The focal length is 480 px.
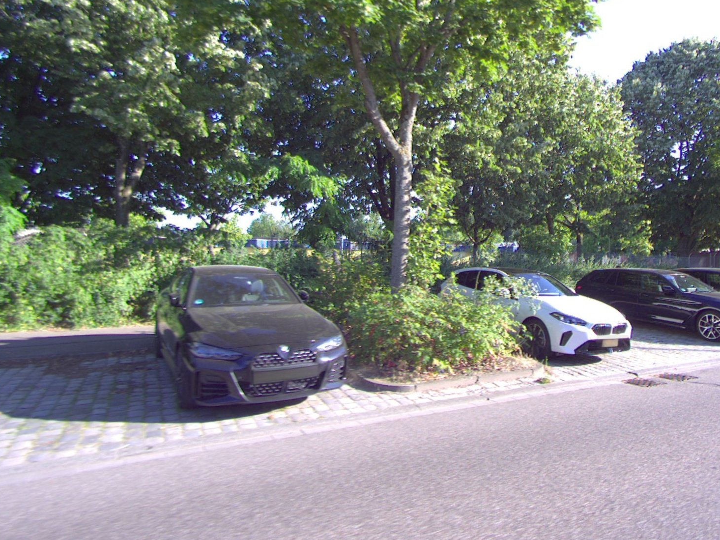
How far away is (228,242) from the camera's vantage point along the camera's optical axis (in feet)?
42.9

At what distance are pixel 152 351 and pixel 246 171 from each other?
19.1ft

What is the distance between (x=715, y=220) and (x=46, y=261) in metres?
28.8

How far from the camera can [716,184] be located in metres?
20.2

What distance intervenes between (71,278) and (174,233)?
2625 mm

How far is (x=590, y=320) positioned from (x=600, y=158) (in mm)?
12586

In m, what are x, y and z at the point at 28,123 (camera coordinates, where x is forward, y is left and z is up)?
(15.89, 10.12, 4.34)

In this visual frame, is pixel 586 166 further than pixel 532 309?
Yes

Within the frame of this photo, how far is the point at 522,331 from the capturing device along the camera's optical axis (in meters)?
7.74

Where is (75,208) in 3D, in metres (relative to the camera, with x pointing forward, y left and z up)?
(15.32, 8.41, 1.77)

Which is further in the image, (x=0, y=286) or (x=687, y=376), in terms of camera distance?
(x=0, y=286)

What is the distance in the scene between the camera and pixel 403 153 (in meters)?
8.24

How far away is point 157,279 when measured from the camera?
1230 cm

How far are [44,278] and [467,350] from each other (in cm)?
897

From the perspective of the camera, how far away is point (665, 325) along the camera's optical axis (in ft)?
37.8

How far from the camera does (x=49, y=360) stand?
772 cm

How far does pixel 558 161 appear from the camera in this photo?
16.9 metres

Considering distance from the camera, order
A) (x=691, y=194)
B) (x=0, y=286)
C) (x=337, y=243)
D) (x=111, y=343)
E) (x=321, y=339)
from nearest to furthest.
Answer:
(x=321, y=339)
(x=111, y=343)
(x=0, y=286)
(x=337, y=243)
(x=691, y=194)

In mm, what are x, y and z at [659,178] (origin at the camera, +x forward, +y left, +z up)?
(22265, -14624, 4303)

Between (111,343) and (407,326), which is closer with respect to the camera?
(407,326)

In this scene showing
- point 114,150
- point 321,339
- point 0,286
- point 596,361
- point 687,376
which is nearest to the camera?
point 321,339

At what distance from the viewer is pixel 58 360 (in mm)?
7766

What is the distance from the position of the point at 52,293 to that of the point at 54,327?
82 cm
